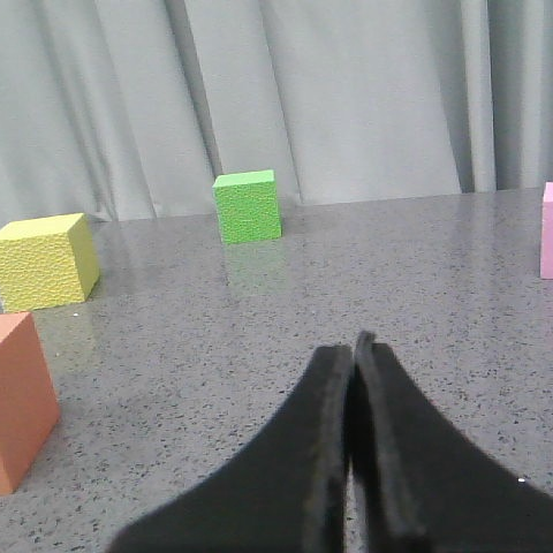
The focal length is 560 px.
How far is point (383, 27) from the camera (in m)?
0.642
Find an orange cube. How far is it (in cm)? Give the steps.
Position in the image: (21, 411)
Endpoints: (20, 312), (20, 482)
Span in pixels = 482 - 312 = 170 px
Physical span ~ 7.9 cm
Distance = focal length * physical span / span in pixels = 560 * 7.9 / 170 = 26.0 cm
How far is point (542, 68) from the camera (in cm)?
65.7
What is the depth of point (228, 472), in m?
0.070
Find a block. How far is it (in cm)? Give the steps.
Position in the image: (44, 265)
Endpoints: (35, 219), (49, 306)
Span in pixels = sqrt((49 - 35)**2 + (306 - 219)**2) = 88 px
Physical span ~ 7.5 cm
Distance = focal length * physical span / span in pixels = 560 * 7.5 / 88 = 47.7 cm
